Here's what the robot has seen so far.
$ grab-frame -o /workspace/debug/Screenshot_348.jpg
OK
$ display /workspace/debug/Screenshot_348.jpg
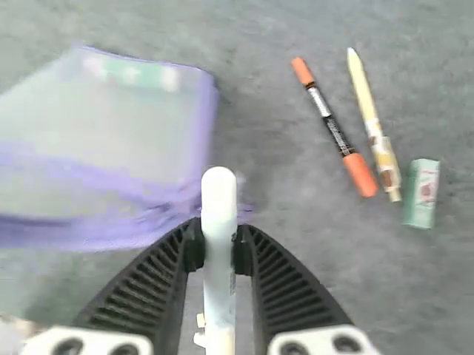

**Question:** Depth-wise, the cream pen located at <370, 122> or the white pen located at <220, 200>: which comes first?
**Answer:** the white pen

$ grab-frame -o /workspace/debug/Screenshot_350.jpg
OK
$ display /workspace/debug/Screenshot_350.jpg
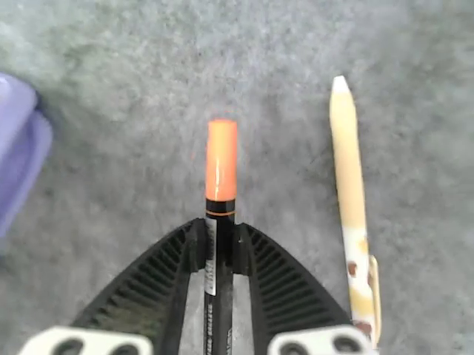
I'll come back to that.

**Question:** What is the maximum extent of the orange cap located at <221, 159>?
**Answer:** around 29 mm

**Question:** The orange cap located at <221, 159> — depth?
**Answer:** around 115 mm

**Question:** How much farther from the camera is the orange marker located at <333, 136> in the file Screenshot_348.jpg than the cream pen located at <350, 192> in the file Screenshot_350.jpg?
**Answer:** 154 mm

